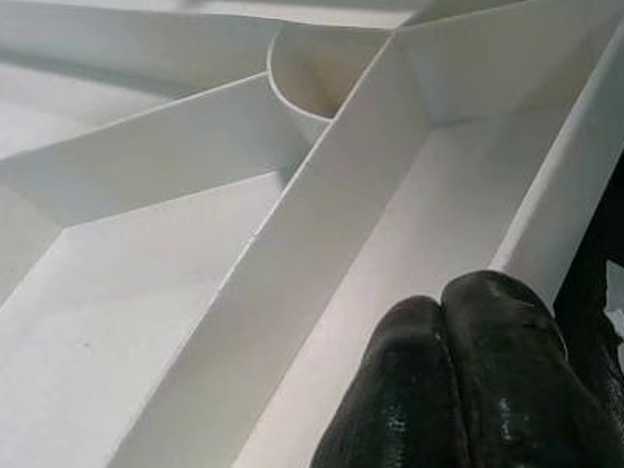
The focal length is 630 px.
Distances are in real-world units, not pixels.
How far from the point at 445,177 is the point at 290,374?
0.198 feet

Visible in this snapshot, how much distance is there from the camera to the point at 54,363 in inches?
7.66

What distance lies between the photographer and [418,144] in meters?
0.16

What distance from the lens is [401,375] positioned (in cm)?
5.9

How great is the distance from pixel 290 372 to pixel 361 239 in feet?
0.12

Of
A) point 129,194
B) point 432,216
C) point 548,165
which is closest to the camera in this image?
point 548,165

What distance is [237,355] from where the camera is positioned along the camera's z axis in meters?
0.13

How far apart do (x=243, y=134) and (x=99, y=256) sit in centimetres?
7.2

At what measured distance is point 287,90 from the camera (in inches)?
6.85

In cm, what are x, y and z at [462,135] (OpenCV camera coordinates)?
(3.9, -2.6, 16.1)

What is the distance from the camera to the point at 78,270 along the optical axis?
0.720 feet

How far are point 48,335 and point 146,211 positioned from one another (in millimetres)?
49

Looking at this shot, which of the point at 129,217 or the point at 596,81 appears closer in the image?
the point at 596,81

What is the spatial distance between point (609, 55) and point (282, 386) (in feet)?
0.31

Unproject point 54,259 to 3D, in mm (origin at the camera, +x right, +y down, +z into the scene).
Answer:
(-89, 9, 228)

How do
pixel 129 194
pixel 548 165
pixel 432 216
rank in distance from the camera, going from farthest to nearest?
pixel 129 194 → pixel 432 216 → pixel 548 165

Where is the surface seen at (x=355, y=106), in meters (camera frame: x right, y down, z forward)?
(0.010, -0.030, 0.149)

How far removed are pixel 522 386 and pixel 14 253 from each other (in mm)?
209

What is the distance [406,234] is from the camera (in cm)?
14.7

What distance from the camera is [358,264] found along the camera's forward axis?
149 mm

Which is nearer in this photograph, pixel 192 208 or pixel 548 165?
pixel 548 165

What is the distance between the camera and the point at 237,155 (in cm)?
18.5
